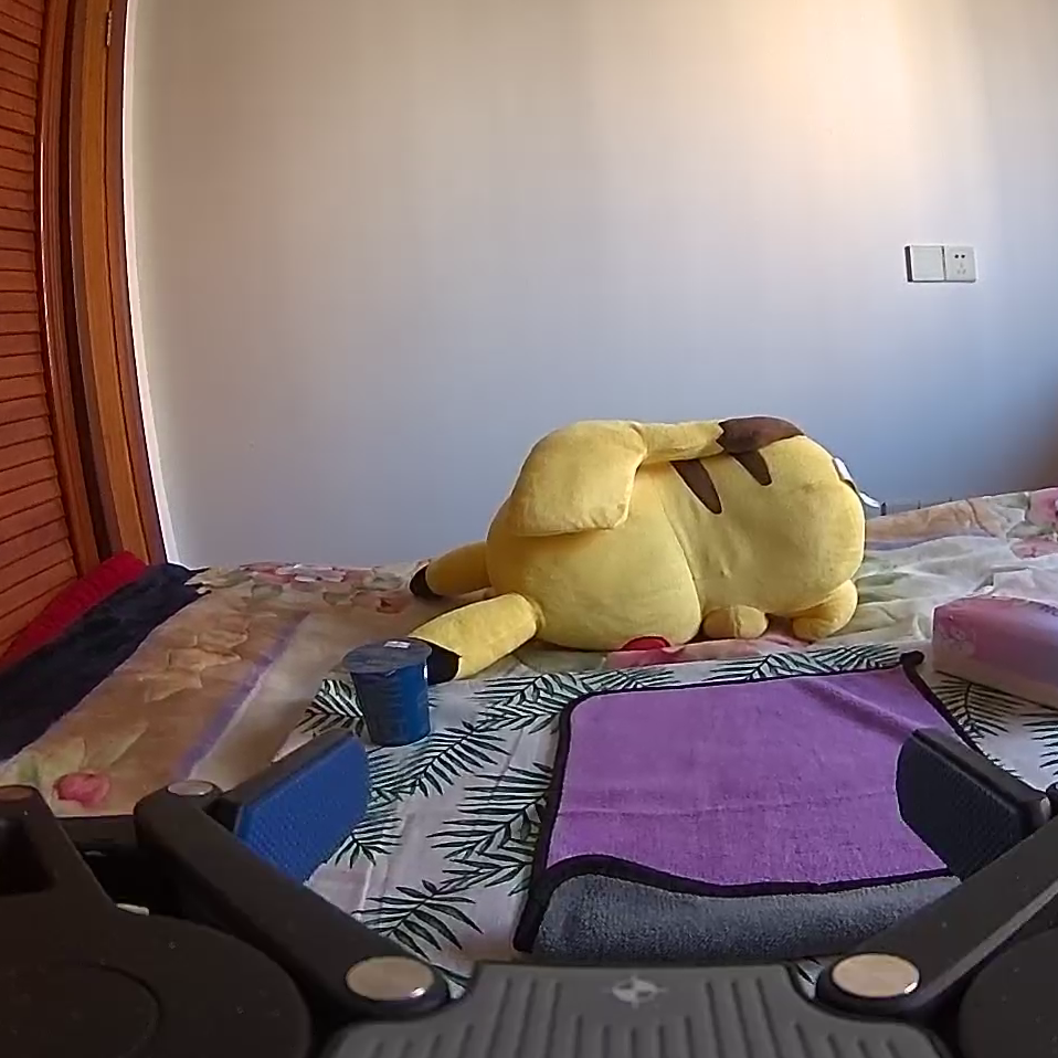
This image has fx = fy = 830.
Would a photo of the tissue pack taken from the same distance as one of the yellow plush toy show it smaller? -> yes
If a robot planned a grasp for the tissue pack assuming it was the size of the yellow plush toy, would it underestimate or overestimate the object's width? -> overestimate
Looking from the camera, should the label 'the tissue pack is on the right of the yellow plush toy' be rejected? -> no
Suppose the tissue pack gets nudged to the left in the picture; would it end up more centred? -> yes
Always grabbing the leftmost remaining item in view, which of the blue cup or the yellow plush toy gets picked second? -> the yellow plush toy
